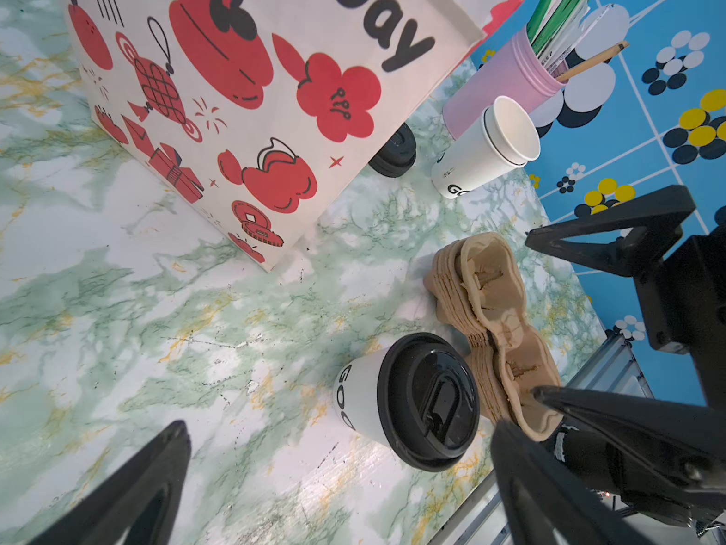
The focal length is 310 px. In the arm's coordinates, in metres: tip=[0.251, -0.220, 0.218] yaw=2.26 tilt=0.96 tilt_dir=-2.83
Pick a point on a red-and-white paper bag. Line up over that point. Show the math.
Red-and-white paper bag: at (260, 120)
Where the gripper would land: (222, 412)
Offset right in the image ≈ -0.025 m (as if seen from straight overhead; perspective puts the point's pixel right of the landing spot)
Offset up in the image ≈ 0.142 m
Image right, in the arm's axes = (cos(yaw), sin(yaw)) = (cos(2.26), sin(2.26)) = (-0.636, 0.772)
Image up, in the arm's axes = (-sin(yaw), cos(yaw)) = (-0.772, -0.636)
Move = offset right × image right + offset up × image up = -0.025 × (-0.636, 0.772) + 0.142 × (-0.772, -0.636) = (-0.094, -0.110) m
Target = tip + move = (0.251, -0.220) + (-0.094, -0.110) = (0.157, -0.330) m
Distance to move = √((-0.094)² + (-0.110)²) = 0.145 m
Lined up before the move (within 0.02 m)? 0.145 ≥ 0.02, so no
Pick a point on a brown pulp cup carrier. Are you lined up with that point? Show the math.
Brown pulp cup carrier: at (496, 312)
Where the gripper would land: (222, 412)
Offset right in the image ≈ 0.280 m
Offset up in the image ≈ 0.093 m
Image right, in the arm's axes = (cos(yaw), sin(yaw)) = (cos(2.26), sin(2.26)) = (-0.636, 0.772)
Image up, in the arm's axes = (-sin(yaw), cos(yaw)) = (-0.772, -0.636)
Move = offset right × image right + offset up × image up = 0.280 × (-0.636, 0.772) + 0.093 × (-0.772, -0.636) = (-0.250, 0.157) m
Target = tip + move = (0.251, -0.220) + (-0.250, 0.157) = (0.001, -0.063) m
Distance to move = √((-0.250)² + 0.157²) = 0.295 m
Lined up (within 0.02 m)? 0.295 ≥ 0.02, so no
